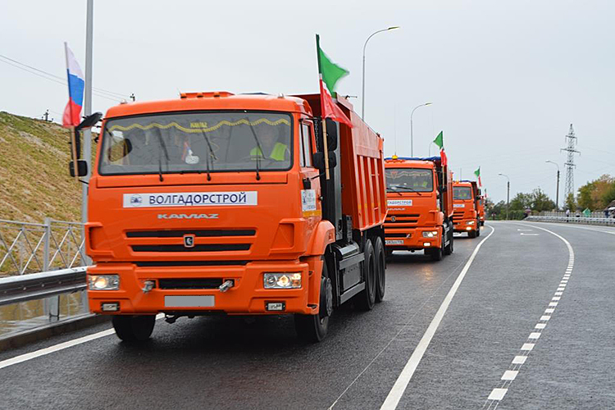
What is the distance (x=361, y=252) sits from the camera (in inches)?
446

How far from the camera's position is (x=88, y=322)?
33.3 ft

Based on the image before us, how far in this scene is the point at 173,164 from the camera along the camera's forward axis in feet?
26.4

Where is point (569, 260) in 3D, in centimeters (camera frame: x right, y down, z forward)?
(693, 147, 2192)

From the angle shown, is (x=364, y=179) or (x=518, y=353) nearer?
(x=518, y=353)

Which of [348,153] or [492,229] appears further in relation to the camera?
[492,229]

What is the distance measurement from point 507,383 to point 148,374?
10.1ft

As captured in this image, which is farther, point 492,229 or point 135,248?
point 492,229

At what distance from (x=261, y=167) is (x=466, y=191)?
30835mm

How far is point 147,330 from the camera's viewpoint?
922 cm

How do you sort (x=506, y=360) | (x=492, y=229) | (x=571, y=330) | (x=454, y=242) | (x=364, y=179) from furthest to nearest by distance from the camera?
(x=492, y=229), (x=454, y=242), (x=364, y=179), (x=571, y=330), (x=506, y=360)

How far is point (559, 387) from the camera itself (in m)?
6.69

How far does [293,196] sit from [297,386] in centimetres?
191

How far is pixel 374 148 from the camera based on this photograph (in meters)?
13.3

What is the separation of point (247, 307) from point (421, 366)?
1.69m

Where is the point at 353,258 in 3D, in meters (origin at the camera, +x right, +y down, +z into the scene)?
(0.59, 0.68, 10.50)

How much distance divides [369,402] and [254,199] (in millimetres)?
2413

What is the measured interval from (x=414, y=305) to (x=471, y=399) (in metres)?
6.07

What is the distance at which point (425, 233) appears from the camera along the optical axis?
68.5 feet

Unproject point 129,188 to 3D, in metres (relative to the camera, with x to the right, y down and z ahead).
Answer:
(-1.70, -0.16, 7.94)

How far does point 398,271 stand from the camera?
62.1 ft

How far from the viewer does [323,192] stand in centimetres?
938

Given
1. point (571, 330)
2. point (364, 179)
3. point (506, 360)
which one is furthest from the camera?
point (364, 179)
